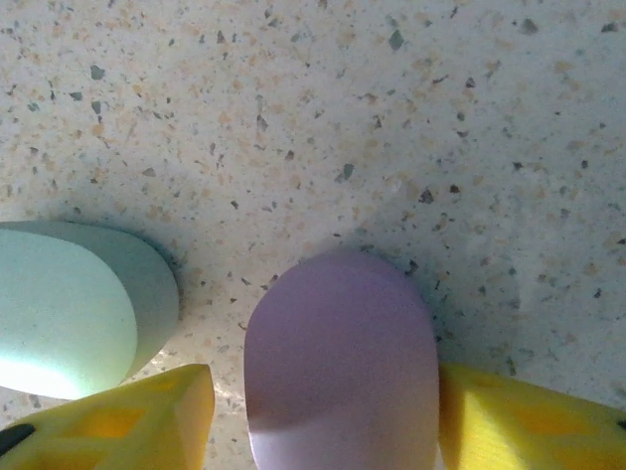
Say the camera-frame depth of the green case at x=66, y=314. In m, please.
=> Looks like 0.088 m.
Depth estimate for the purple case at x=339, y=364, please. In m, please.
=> It's about 0.075 m away.
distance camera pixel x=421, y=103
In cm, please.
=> Looks like 9.0 cm.
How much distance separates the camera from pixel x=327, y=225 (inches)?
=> It's roughly 3.9 in from the lens.
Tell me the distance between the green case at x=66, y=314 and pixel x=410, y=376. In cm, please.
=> Close to 7.7 cm.
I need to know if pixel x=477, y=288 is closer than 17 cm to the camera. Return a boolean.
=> true
